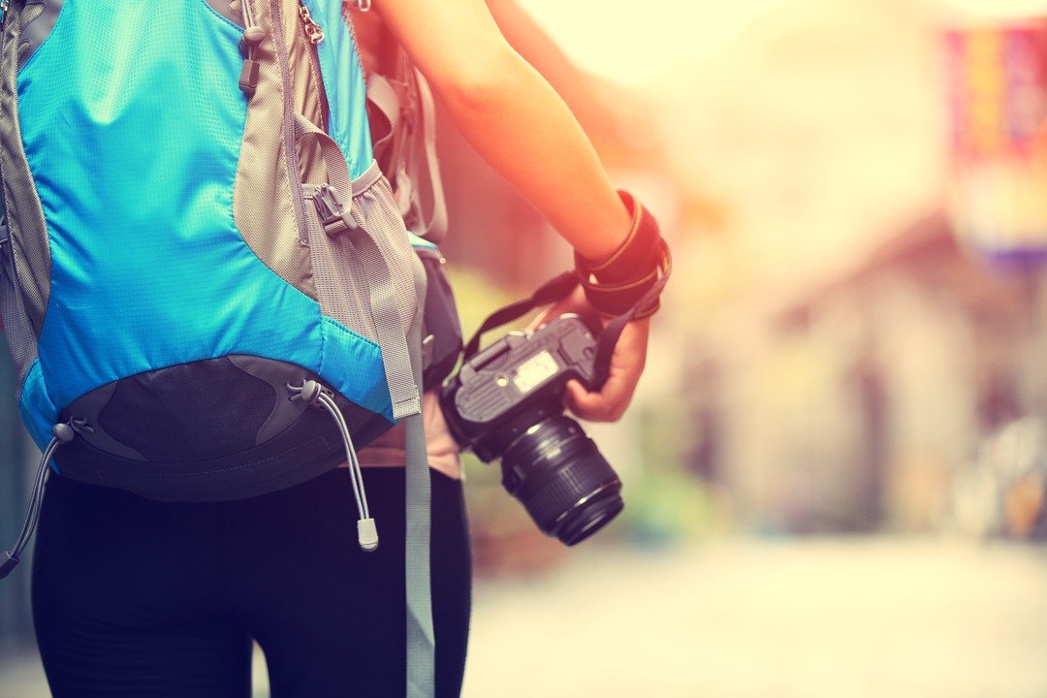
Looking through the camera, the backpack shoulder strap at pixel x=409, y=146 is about 1.4 metres away.
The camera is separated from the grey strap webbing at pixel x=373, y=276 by 1.2 metres.
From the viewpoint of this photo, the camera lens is 1.4 metres away.
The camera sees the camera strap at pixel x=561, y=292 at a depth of 1.5 metres.
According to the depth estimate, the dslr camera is 1.4 metres from the camera.
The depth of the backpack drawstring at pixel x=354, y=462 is 1.2 metres.
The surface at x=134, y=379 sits 1.2 metres from the camera.
